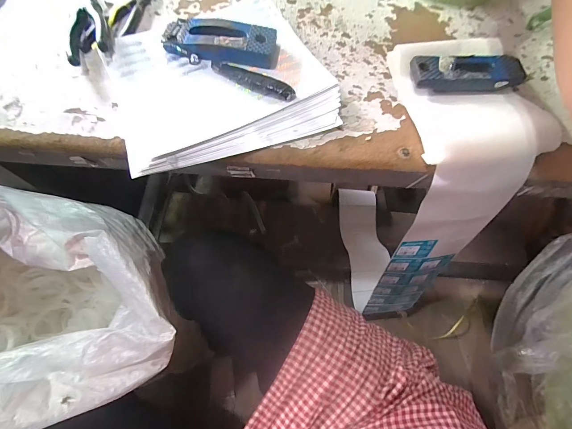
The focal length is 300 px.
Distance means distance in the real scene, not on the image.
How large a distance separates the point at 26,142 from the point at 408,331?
2.909 ft

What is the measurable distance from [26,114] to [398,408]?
566mm

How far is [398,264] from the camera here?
20.30 inches

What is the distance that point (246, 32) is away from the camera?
14.69 inches

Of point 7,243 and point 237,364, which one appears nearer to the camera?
point 7,243

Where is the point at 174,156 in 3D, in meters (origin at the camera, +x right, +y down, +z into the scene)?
(-0.119, -0.062, 0.318)

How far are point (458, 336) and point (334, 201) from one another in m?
0.521

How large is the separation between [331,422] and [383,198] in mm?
755

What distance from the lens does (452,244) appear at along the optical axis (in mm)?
459

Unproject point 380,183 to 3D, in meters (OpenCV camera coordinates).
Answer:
(0.118, -0.039, 0.373)

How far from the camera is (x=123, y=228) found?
1.469 ft

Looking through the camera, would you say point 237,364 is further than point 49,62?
Yes

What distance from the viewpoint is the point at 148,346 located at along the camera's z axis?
0.393m

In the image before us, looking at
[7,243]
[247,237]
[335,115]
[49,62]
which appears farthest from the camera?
[247,237]

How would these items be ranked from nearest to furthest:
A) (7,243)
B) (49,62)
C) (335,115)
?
(335,115)
(49,62)
(7,243)

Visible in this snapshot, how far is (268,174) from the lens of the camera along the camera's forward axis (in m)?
0.372

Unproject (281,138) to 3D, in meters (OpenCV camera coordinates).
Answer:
(-0.005, -0.087, 0.342)

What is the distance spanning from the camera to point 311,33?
0.425 m

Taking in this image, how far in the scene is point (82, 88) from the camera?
370mm

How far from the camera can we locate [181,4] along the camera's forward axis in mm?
443

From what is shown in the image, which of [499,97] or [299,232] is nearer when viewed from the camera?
[499,97]

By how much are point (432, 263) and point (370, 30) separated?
383 millimetres
